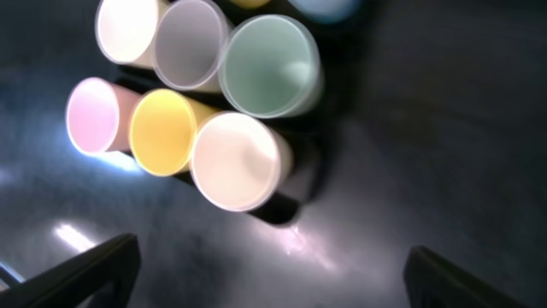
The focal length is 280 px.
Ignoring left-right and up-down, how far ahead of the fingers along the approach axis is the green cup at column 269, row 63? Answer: Around 16.6 centimetres
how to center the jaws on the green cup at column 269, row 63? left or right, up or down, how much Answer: Left by 0.6 centimetres, then up by 3.2 centimetres
